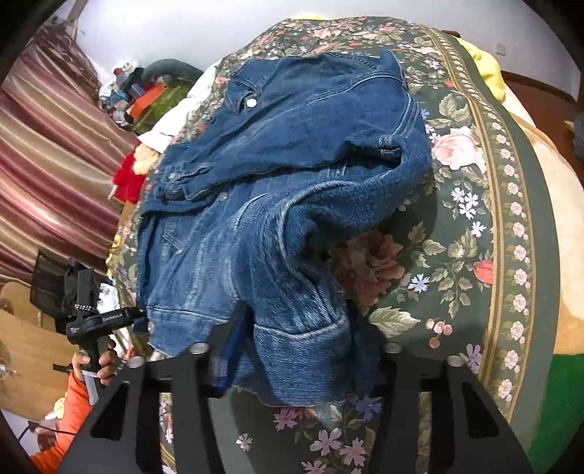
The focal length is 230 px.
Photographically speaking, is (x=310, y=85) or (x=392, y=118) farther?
(x=310, y=85)

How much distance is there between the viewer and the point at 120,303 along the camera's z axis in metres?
0.45

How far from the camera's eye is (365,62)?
225mm

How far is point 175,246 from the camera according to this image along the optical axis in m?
0.33

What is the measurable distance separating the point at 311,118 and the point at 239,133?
0.16 meters

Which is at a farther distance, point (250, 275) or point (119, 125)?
point (119, 125)

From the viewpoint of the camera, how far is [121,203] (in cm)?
94.4

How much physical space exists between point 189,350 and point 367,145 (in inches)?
6.96

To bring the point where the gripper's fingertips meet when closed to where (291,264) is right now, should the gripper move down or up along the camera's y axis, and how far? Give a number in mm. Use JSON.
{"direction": "up", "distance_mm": 29}

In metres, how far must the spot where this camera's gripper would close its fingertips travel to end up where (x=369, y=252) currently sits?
0.07

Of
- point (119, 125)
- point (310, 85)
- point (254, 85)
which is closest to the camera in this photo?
point (310, 85)

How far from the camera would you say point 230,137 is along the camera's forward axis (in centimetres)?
34.7

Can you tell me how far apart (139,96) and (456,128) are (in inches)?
69.80

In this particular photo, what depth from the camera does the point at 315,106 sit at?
228 mm

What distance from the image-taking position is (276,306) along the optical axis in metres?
0.10

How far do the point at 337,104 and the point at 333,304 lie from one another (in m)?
0.22

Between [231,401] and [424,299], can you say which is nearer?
[424,299]

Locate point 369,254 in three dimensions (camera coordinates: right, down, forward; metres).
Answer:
(0.054, 0.006, 0.154)

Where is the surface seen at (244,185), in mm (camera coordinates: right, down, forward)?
(-63, -77, 273)

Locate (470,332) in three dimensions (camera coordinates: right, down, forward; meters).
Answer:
(0.111, 0.055, 0.100)

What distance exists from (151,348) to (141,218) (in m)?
0.26

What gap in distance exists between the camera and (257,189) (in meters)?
0.25

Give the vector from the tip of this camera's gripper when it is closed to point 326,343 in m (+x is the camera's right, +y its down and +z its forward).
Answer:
(0.013, 0.006, -0.038)

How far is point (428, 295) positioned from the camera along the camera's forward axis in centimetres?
12.4

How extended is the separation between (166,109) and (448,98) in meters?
1.70

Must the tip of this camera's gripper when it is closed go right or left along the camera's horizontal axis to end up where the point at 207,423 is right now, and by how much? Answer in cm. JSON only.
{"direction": "left", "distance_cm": 2.5}

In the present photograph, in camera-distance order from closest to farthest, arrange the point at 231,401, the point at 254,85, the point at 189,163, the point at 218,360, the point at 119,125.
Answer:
1. the point at 218,360
2. the point at 231,401
3. the point at 254,85
4. the point at 189,163
5. the point at 119,125
